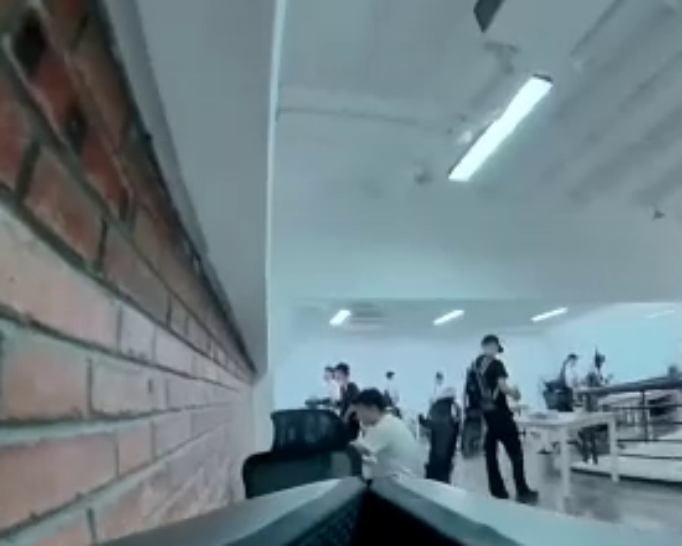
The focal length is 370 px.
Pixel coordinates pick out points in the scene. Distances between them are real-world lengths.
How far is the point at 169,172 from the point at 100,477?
324 mm

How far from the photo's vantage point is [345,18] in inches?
72.80

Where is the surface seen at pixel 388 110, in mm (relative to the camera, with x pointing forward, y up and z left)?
(2084, 946, -267)

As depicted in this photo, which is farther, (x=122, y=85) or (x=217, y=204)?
(x=217, y=204)

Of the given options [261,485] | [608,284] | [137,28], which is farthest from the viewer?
[608,284]

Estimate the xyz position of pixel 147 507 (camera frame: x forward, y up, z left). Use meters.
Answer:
(0.349, -0.258, 0.219)

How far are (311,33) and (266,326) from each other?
1.697 metres

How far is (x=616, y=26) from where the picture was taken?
5.912 ft

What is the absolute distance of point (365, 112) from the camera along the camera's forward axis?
82.82 inches

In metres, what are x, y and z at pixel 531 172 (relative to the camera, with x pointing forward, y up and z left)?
(3.459, 1.031, -1.901)

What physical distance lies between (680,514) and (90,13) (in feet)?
11.744

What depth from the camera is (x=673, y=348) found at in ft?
12.963

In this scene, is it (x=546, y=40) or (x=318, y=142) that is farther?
(x=318, y=142)

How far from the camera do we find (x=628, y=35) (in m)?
1.844

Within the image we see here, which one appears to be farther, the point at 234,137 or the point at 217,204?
the point at 217,204

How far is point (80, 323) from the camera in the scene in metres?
0.250

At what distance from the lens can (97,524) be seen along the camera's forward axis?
0.231 meters

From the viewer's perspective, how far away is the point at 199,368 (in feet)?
2.371

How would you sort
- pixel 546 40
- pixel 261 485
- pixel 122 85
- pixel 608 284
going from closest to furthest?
1. pixel 122 85
2. pixel 261 485
3. pixel 546 40
4. pixel 608 284

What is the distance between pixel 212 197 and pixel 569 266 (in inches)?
169.36

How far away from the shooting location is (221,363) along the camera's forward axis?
1055mm

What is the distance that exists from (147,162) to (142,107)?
0.243 ft

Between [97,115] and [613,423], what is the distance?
4.229 meters
